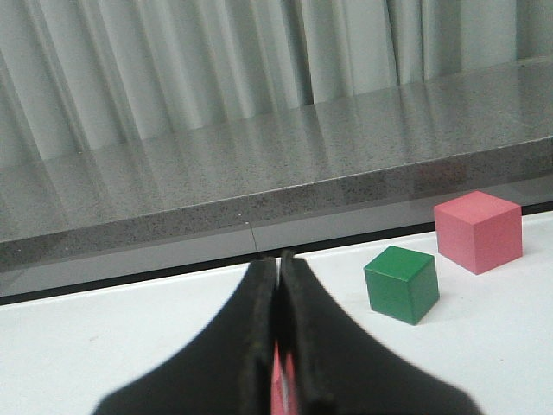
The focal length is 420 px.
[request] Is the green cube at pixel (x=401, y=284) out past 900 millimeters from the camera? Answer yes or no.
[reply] no
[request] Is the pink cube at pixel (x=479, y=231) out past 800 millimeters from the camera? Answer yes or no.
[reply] no
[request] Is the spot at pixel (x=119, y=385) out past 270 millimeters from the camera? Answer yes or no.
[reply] yes
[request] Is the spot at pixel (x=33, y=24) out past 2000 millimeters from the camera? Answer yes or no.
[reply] no
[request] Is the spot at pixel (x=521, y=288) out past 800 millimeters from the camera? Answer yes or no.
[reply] no
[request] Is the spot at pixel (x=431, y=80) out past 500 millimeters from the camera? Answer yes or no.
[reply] yes
